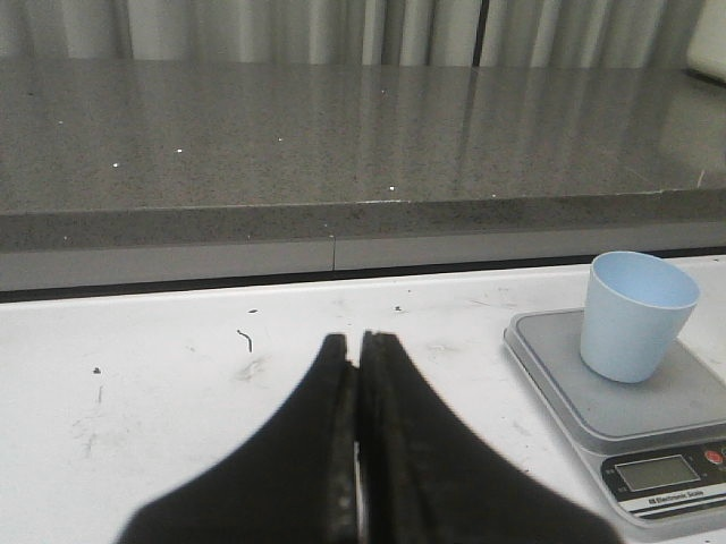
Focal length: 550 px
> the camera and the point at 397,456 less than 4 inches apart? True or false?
true
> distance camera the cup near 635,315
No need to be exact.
approximately 15 inches
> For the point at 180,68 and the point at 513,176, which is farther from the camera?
the point at 180,68
